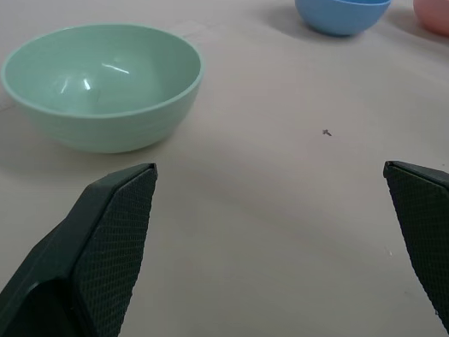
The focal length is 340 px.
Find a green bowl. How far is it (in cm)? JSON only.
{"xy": [103, 82], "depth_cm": 29.5}
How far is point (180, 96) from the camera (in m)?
0.211
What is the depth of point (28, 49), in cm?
24.5
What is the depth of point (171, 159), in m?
0.246
